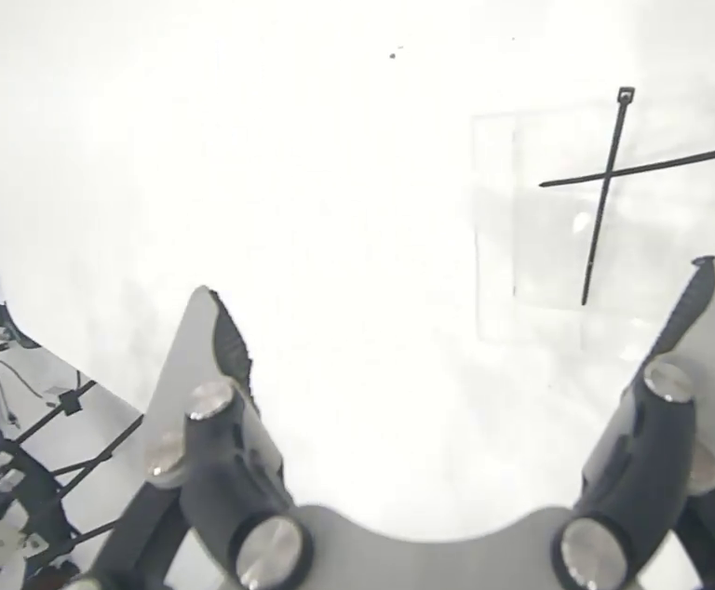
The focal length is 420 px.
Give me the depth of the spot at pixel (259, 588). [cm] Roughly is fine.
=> 6cm
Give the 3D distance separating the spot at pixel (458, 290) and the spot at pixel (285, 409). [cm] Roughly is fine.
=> 20cm
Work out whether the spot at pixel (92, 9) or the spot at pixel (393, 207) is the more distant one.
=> the spot at pixel (92, 9)
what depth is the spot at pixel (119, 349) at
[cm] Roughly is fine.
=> 51cm
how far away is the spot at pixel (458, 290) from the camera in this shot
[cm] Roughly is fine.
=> 21cm
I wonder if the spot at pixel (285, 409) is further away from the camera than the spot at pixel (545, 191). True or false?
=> true
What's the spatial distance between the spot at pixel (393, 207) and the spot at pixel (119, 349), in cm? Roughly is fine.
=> 39cm
